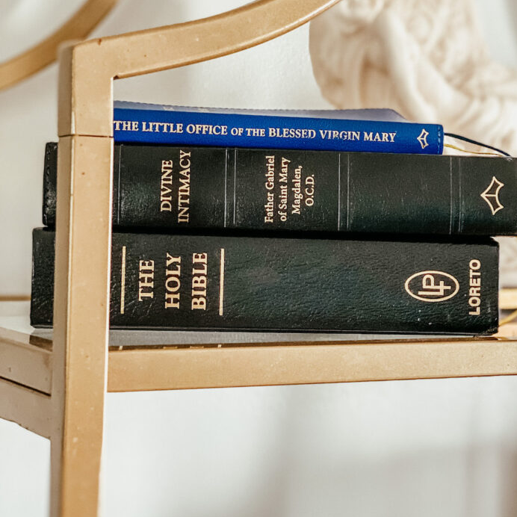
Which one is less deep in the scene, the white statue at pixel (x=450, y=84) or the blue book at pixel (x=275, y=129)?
It's the blue book.
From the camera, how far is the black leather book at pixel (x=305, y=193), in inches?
It's 24.3 inches away.
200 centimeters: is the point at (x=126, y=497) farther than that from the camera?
No
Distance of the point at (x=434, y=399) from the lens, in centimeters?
94.5 centimeters, roughly.
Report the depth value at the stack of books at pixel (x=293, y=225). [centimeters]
Roughly 61.6 centimeters from the viewpoint.
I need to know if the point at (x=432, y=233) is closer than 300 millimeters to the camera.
No
